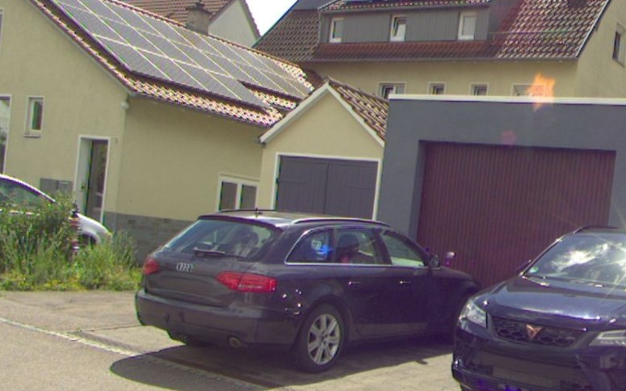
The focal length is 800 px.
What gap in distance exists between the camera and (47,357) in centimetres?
787

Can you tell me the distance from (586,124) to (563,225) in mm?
1411

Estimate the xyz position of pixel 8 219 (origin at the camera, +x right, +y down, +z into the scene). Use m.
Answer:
(-4.39, 0.39, 13.21)

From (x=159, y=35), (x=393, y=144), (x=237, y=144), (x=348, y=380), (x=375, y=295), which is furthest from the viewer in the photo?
(x=159, y=35)

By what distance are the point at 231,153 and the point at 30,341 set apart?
1193 cm

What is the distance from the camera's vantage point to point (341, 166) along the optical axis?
1412cm

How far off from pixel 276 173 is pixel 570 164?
5982 millimetres

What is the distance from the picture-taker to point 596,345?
527cm

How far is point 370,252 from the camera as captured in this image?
9.49 m

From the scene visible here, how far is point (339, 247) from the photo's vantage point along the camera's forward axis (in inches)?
313

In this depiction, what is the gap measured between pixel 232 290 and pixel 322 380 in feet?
3.74

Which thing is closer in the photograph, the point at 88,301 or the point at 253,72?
the point at 88,301

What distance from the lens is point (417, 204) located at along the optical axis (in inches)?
487

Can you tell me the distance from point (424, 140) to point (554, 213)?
240 centimetres

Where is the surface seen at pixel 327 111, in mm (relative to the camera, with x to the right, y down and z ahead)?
(302, -1395, 14353)

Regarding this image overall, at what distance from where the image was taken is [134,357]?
792 centimetres

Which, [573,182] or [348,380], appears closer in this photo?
[348,380]

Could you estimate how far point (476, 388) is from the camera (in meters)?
5.90

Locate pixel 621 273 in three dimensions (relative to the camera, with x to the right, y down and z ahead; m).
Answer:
(3.16, 0.76, 7.78)

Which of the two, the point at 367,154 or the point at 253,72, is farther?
the point at 253,72

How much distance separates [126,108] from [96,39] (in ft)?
6.23

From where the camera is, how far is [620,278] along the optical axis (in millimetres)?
7587

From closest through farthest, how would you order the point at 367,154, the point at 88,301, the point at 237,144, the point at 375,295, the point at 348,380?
the point at 348,380 → the point at 375,295 → the point at 88,301 → the point at 367,154 → the point at 237,144
